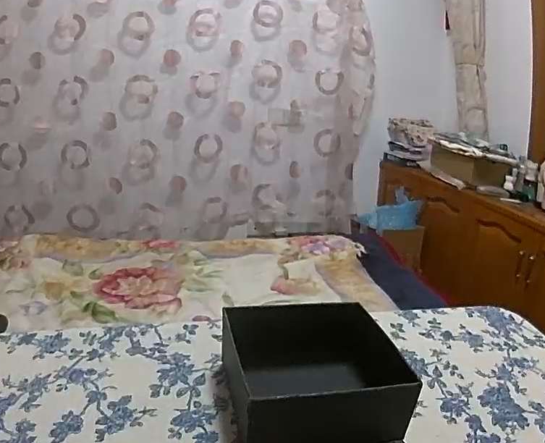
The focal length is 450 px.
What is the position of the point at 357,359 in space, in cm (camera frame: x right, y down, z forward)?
(8.1, 12.3, 39.2)

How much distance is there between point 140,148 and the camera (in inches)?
82.59

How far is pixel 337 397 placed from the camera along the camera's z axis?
27.3cm

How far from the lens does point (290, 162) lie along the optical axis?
232.4 cm

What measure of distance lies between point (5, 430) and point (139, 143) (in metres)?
1.952

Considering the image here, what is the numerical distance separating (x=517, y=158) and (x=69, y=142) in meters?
2.135

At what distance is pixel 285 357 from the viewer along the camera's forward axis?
1.288 ft

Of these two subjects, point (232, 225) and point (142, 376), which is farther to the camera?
point (232, 225)

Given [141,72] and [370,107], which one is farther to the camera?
[370,107]

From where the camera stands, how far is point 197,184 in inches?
87.81

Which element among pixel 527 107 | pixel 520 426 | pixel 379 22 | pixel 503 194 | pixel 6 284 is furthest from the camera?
pixel 379 22

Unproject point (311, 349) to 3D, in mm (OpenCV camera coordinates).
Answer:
(38, 116, 398)

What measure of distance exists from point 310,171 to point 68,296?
154.1cm

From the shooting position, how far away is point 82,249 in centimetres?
138.5

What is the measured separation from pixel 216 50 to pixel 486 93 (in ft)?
4.610

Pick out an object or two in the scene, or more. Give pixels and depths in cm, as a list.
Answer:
- empty black square box [315, 373]: 38.5 cm

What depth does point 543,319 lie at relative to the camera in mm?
1367

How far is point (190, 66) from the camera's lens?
2.081 m
